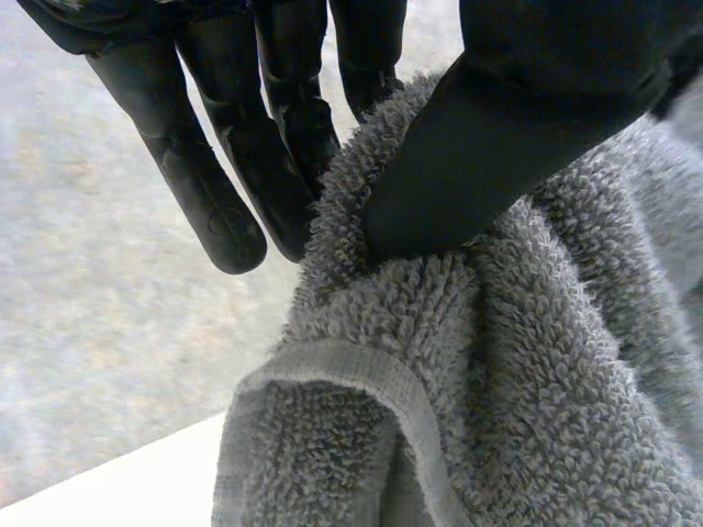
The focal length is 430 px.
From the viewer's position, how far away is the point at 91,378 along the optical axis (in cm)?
61.1

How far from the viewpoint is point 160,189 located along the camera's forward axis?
63.8cm

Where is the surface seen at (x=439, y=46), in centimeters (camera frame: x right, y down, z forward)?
(16.0, -40.4, 78.4)

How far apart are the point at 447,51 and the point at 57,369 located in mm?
822

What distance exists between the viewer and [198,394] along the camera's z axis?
2.157ft

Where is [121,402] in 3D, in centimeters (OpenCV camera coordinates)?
(-33.7, 19.8, 62.4)

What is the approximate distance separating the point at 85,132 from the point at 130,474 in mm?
477

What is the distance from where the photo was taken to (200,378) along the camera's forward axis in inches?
25.92

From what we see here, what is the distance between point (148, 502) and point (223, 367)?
0.21 metres

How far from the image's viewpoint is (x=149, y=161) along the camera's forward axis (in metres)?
0.63

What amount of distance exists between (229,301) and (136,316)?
0.13 m

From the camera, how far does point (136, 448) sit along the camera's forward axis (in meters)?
0.63

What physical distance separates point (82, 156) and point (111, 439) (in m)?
0.41

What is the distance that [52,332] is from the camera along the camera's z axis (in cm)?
59.6

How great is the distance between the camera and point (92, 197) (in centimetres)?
60.9

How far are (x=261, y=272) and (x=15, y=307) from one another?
0.34 metres

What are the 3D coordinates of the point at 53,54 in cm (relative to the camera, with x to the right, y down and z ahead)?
(-41.5, -29.5, 59.2)

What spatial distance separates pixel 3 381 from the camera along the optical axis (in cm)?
57.9
